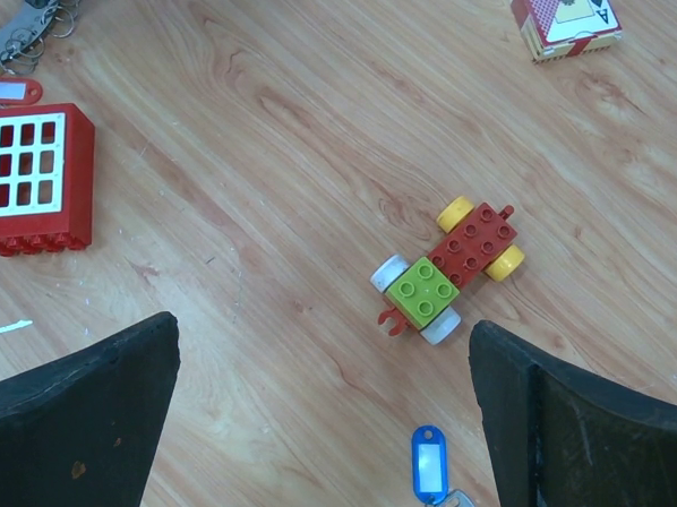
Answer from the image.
From the camera's view, to sweep the toy car at 419,285 away from the gripper, do you sweep to the right?
yes

If this photo were flipped upside down, would the small blue-tagged key at 429,449 appear above the toy car at 419,285?
yes

